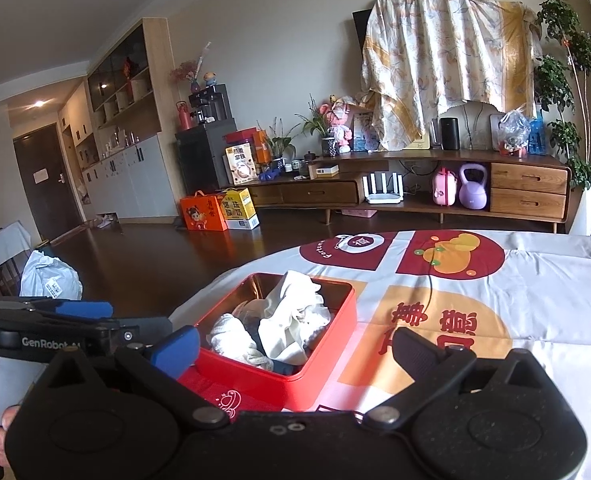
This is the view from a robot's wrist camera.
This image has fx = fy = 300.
From where this photo was taken, how far away is the spot at (140,136) (metres)? Answer in a sentence.
Answer: From where the picture was taken, the spot at (140,136) is about 3.07 meters away.
How far back from the lens is the spot at (347,379) (metres)? Answer in a sentence.
Answer: Along the camera's viewing axis, the spot at (347,379) is 0.33 meters out.
Give me the range from the camera to the spot at (387,196). (in metres) Answer in a sentence.
Answer: The camera is separated from the spot at (387,196) by 1.90 meters.
Which sits closer to the camera, the spot at (139,136) or the spot at (331,87), in this frame? Answer in a sentence.
Answer: Between the spot at (139,136) and the spot at (331,87), the one more in the foreground is the spot at (331,87).
From the camera's point of view, is the spot at (259,322) or the spot at (226,150) farther away? Answer in a sentence.
Answer: Of the spot at (226,150) and the spot at (259,322), the one with the larger depth is the spot at (226,150).
Give me the direct distance from the spot at (226,150) to the spot at (139,136). (in metres) Answer in a sentence.
Answer: The vector from the spot at (226,150) to the spot at (139,136) has a length of 1.67 meters.
what is distance between the spot at (387,196) and the spot at (347,379)
(in metres) Answer in a sentence.
Answer: The direct distance between the spot at (387,196) and the spot at (347,379) works out to 1.73 meters.
Estimate, in the real 3D scene, the distance from the spot at (331,87) to the spot at (140,136). (in metres) Answer in a sentence.
Answer: Measured point to point, the spot at (331,87) and the spot at (140,136) are 2.39 meters apart.
